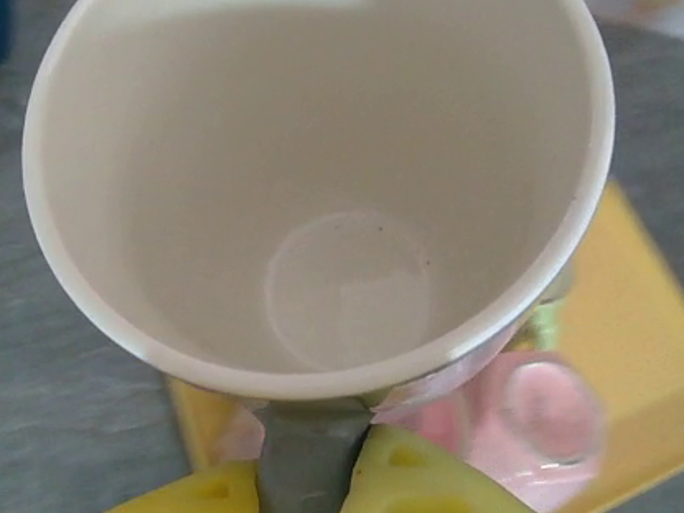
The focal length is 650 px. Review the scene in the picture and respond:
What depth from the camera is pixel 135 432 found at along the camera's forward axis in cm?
33.0

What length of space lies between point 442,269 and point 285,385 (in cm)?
7.5

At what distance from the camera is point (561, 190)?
8.9 centimetres

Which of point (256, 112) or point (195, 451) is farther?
point (195, 451)

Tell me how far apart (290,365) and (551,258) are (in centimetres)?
7.4

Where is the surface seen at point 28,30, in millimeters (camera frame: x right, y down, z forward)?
(-210, -151, 413)

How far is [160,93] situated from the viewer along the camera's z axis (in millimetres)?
113

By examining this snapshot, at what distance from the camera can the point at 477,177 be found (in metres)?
0.123

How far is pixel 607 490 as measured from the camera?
0.415 metres

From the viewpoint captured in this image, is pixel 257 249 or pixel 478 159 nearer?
pixel 478 159

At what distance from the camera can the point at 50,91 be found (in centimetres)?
9.1

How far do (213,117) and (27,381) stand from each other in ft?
0.837

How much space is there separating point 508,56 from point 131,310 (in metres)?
0.070

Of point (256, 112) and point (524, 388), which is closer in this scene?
point (256, 112)

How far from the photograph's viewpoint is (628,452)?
434 mm

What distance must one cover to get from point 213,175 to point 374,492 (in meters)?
0.076

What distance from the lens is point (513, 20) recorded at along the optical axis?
9.9 centimetres

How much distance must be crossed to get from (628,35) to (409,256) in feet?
2.080

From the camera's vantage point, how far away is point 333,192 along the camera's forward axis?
14.7 cm

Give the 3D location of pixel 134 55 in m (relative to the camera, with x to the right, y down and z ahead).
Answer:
(-0.035, -0.034, 0.106)

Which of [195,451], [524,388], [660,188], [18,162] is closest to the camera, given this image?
[524,388]

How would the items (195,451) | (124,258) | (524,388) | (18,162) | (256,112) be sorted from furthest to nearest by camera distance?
(18,162) > (195,451) > (524,388) > (256,112) > (124,258)

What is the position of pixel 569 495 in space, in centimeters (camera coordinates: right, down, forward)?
(9.9, 10.4, 29.4)
